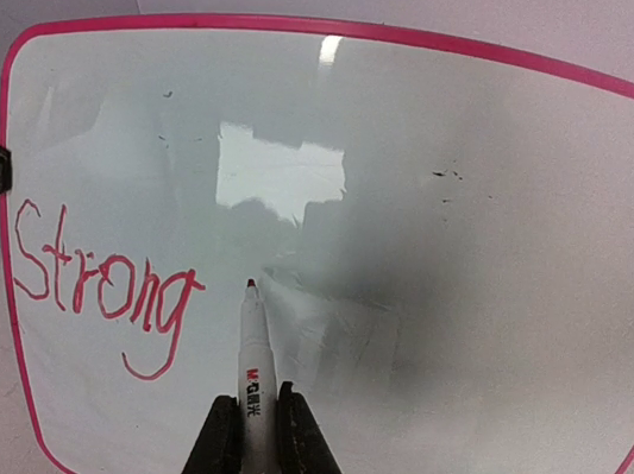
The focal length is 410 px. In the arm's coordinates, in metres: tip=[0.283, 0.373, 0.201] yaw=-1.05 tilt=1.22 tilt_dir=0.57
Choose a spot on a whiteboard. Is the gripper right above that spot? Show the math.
Whiteboard: at (427, 196)
Spot straight below the gripper: (266, 409)
Offset right in the image ≈ 0.060 m
Offset up in the image ≈ 0.070 m
Image right, in the arm's axes = (cos(yaw), sin(yaw)) = (cos(-1.05), sin(-1.05)) = (0.498, -0.867)
Image up, in the arm's axes = (-sin(yaw), cos(yaw)) = (0.867, 0.498)
Move = offset right × image right + offset up × image up = 0.060 × (0.498, -0.867) + 0.070 × (0.867, 0.498) = (0.091, -0.017) m
Goal = tip + move = (0.283, 0.373) + (0.091, -0.017) = (0.374, 0.356) m
Distance to move = √(0.091² + (-0.017)²) = 0.093 m
Lined up (within 0.02 m)? 0.093 ≥ 0.02, so no
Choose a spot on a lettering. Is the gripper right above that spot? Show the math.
Lettering: at (150, 301)
Spot straight below the gripper: (266, 409)
Offset right in the image ≈ -0.056 m
Offset up in the image ≈ 0.063 m
Image right, in the arm's axes = (cos(yaw), sin(yaw)) = (cos(-1.05), sin(-1.05)) = (0.498, -0.867)
Image up, in the arm's axes = (-sin(yaw), cos(yaw)) = (0.867, 0.498)
Move = offset right × image right + offset up × image up = -0.056 × (0.498, -0.867) + 0.063 × (0.867, 0.498) = (0.027, 0.080) m
Goal = tip + move = (0.283, 0.373) + (0.027, 0.080) = (0.310, 0.453) m
Distance to move = √(0.027² + 0.080²) = 0.084 m
Lined up (within 0.02 m)? 0.084 ≥ 0.02, so no
